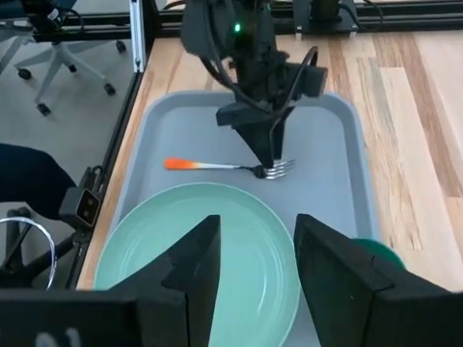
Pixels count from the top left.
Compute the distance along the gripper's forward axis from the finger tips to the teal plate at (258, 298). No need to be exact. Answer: I'd say 21 cm.
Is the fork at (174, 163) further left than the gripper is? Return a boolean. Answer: True
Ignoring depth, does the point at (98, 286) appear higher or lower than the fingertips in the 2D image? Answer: The point at (98, 286) is lower in the 2D image.
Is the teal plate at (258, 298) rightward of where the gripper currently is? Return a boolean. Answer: True
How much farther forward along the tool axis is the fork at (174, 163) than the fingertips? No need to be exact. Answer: Estimated 39 cm.
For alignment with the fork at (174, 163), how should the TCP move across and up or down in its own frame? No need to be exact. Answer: It's 10 cm left and 11 cm down.
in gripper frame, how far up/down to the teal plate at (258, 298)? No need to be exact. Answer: It's 23 cm down in the gripper's frame.
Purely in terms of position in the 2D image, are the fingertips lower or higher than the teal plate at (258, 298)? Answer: In the 2D image, the fingertips appear higher than the teal plate at (258, 298).
